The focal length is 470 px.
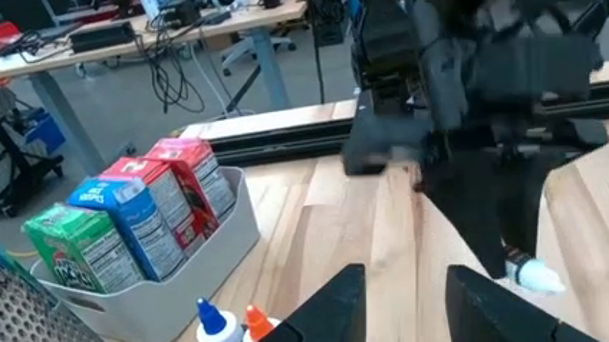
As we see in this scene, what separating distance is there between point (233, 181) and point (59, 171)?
305.2 centimetres

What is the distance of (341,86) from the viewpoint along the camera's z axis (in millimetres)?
3105

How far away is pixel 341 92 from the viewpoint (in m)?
3.033

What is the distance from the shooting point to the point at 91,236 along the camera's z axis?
0.419 metres

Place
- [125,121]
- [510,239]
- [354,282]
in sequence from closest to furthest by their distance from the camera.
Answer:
[354,282]
[510,239]
[125,121]

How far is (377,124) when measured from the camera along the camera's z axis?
248mm

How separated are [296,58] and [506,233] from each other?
12.408 feet

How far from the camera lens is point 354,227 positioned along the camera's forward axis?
51.8cm

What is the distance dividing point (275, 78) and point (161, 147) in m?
2.061

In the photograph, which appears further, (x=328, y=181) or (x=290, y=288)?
(x=328, y=181)

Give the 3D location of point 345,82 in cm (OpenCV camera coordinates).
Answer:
(28.3, -58.7, 315.9)

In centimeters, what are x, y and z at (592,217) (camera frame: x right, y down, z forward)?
(28.5, 4.5, 42.4)

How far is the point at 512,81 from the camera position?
23.9cm

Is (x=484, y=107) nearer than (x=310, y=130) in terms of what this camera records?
Yes

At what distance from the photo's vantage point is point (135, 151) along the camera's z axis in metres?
3.104

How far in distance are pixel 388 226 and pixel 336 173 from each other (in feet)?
0.486

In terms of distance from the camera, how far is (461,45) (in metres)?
0.265

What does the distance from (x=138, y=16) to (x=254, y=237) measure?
2238 mm

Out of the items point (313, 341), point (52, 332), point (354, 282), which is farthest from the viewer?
point (52, 332)

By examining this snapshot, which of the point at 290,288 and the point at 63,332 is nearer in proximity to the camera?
the point at 63,332

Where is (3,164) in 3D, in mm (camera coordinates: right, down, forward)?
(-1702, -28, 2895)

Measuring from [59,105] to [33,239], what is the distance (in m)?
2.676

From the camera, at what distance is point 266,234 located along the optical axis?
55.3cm
